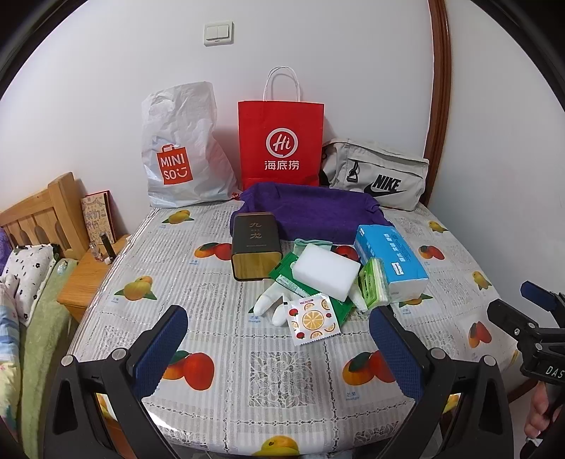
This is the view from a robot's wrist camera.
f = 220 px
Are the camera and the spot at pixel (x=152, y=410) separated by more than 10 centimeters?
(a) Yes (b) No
a
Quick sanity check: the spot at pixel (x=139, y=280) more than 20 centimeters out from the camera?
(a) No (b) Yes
b
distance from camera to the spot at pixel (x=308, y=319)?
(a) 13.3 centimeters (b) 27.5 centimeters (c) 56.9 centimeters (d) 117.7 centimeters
b
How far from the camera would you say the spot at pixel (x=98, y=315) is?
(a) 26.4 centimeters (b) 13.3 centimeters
a
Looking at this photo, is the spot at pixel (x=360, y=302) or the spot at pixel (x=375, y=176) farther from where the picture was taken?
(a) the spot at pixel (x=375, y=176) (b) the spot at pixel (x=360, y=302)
a
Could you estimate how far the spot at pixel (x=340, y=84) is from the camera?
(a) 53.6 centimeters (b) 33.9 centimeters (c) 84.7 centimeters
a
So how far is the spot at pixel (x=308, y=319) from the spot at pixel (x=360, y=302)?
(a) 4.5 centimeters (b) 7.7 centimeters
b
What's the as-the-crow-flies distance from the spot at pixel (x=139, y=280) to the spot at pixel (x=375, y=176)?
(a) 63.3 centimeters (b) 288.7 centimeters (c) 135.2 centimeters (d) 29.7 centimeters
a
